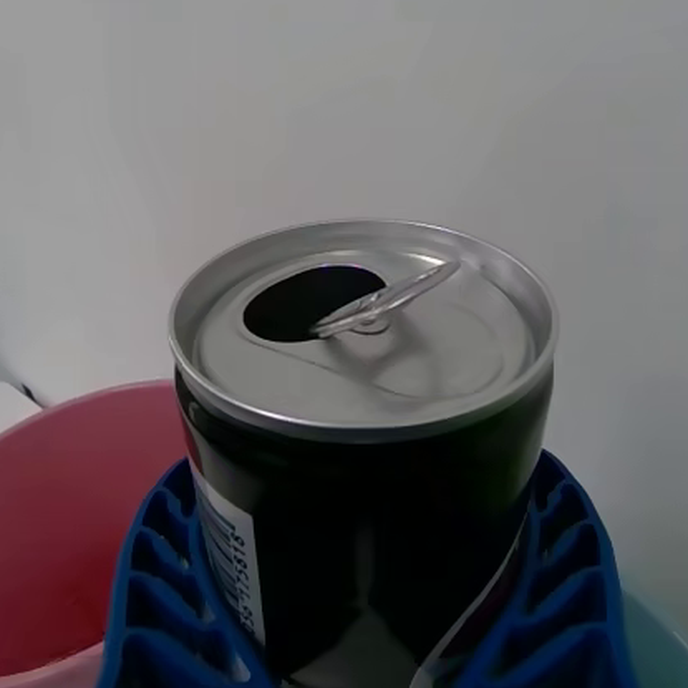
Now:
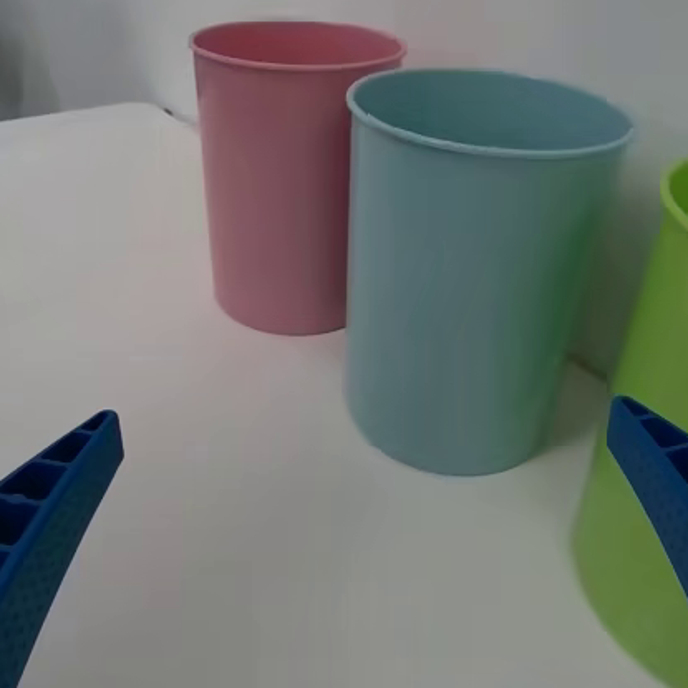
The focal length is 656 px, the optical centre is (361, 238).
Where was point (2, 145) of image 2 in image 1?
out of view
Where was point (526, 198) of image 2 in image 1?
out of view
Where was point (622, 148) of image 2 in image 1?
out of view
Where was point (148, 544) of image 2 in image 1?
out of view
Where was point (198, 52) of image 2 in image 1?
out of view
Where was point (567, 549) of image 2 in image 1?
out of view
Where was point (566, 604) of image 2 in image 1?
out of view
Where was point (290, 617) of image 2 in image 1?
out of view
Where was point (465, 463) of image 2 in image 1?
out of view
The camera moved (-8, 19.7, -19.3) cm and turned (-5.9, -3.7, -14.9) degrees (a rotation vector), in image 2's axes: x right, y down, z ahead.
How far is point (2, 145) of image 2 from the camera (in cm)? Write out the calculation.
Match in image 1: out of view, so can't triangulate
Depth by eye ≈ 87.5 cm
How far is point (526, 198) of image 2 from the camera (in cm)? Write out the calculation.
Match in image 1: out of view, so can't triangulate
Depth by eye ≈ 32.0 cm
